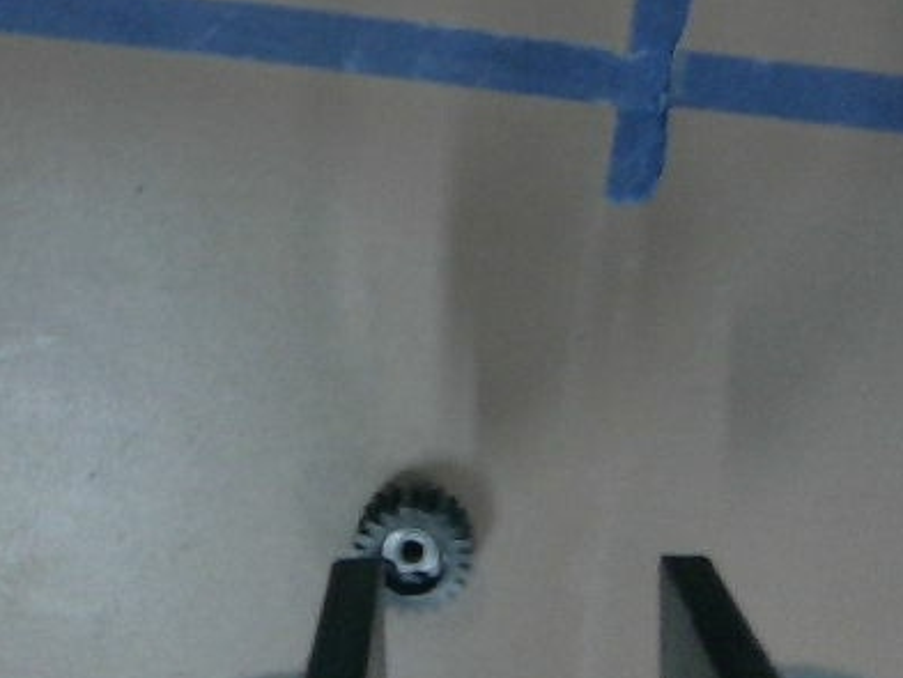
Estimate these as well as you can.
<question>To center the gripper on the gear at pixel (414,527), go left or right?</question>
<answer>left</answer>
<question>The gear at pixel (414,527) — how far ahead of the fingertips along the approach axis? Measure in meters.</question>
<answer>0.04</answer>
